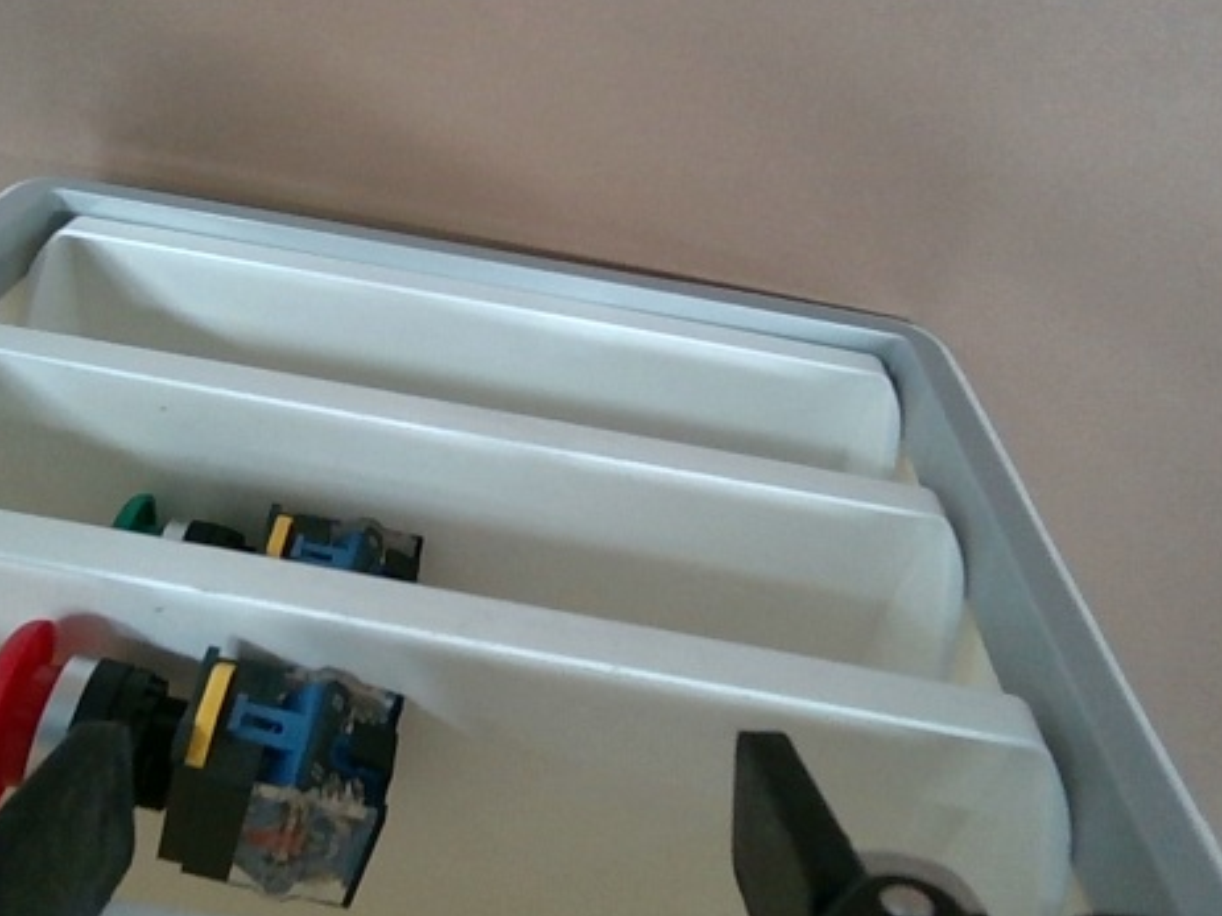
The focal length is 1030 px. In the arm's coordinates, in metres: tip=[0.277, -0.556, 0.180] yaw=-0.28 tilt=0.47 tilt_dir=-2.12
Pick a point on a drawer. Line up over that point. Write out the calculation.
Drawer: pixel (436, 679)
Spot straight below the gripper: (465, 647)
Offset right in the picture ~ -0.005 m
Offset up in the picture ~ -0.007 m
Picture right, in the arm's axes = (cos(yaw), sin(yaw)) = (cos(-0.28), sin(-0.28)) = (0.961, -0.276)
Picture up, in the arm's axes = (-sin(yaw), cos(yaw)) = (0.276, 0.961)
Move = offset right * picture right + offset up * picture up = -0.005 * (0.961, -0.276) + (-0.007) * (0.276, 0.961) = (-0.007, -0.005) m
New position = tip + move = (0.277, -0.556) + (-0.007, -0.005) = (0.270, -0.561) m
Length of the move = sqrt((-0.007)**2 + (-0.005)**2) = 0.009 m
Lined up before the move (within 0.02 m)? 0.009 < 0.02, so yes
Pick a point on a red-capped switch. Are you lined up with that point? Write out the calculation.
Red-capped switch: pixel (162, 743)
Spot straight below the gripper: (465, 647)
Offset right in the picture ~ -0.054 m
Offset up in the picture ~ -0.014 m
Picture right, in the arm's axes = (cos(yaw), sin(yaw)) = (cos(-0.28), sin(-0.28)) = (0.961, -0.276)
Picture up, in the arm's axes = (-sin(yaw), cos(yaw)) = (0.276, 0.961)
Move = offset right * picture right + offset up * picture up = -0.054 * (0.961, -0.276) + (-0.014) * (0.276, 0.961) = (-0.056, 0.001) m
New position = tip + move = (0.277, -0.556) + (-0.056, 0.001) = (0.221, -0.555) m
Length of the move = sqrt((-0.056)**2 + 0.001**2) = 0.056 m
Lined up (within 0.02 m)? 0.056 >= 0.02, so no
